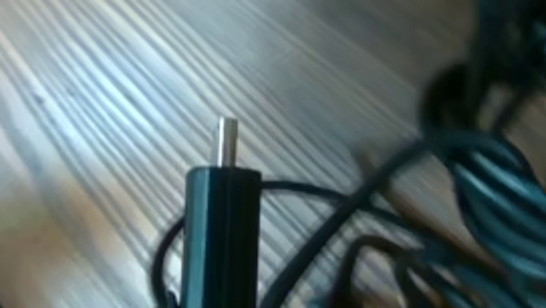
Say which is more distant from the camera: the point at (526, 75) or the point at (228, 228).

The point at (526, 75)

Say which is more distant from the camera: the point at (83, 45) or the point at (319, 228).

The point at (83, 45)

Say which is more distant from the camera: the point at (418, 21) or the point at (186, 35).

The point at (186, 35)

